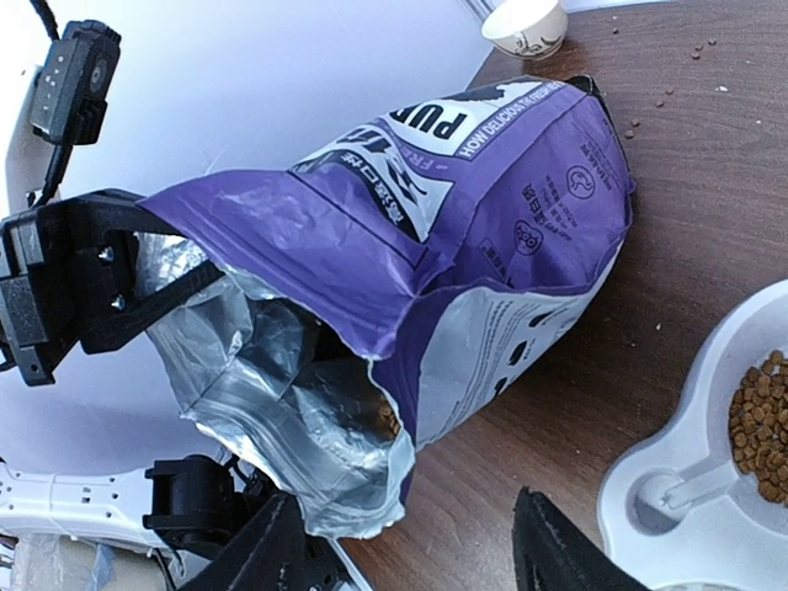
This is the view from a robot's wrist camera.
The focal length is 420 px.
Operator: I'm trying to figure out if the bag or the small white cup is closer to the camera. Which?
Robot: The bag.
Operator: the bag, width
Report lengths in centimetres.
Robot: ~15.9 cm.
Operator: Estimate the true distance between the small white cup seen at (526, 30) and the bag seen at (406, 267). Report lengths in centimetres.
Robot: ~42.6 cm.
